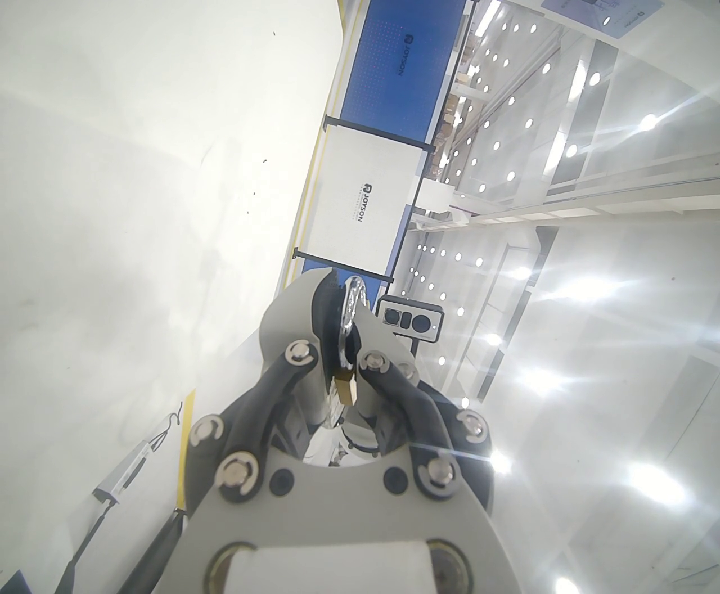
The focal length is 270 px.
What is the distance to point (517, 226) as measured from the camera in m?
4.993

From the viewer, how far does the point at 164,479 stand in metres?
1.567

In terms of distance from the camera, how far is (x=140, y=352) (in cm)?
23.4

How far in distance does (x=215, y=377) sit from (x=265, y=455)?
222.1cm

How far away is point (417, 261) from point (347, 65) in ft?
17.643

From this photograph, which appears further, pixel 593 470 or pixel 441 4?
pixel 593 470

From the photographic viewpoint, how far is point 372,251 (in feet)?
9.765

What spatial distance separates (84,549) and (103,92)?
176.6 centimetres

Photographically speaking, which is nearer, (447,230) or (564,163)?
(564,163)

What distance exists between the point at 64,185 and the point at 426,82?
3.210 m

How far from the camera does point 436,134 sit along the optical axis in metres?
2.646

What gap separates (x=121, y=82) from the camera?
14.0 centimetres

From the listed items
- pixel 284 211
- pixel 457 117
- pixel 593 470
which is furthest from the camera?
pixel 457 117

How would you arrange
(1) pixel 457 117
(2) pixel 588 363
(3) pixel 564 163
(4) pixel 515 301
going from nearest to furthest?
(2) pixel 588 363, (3) pixel 564 163, (4) pixel 515 301, (1) pixel 457 117

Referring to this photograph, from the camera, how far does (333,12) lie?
0.386 m

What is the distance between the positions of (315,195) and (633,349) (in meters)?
3.774

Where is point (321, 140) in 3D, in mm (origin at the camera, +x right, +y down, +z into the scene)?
(-284, -1605, 2728)

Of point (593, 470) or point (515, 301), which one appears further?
point (515, 301)

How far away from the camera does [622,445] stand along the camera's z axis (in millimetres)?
2546

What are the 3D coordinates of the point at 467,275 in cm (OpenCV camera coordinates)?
(276.6, -48.4, 626.3)

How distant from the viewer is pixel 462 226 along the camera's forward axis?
6795 millimetres

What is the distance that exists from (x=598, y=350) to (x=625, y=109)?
9.590 ft

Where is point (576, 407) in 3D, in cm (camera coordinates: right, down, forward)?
(281.1, 137.0, 315.8)
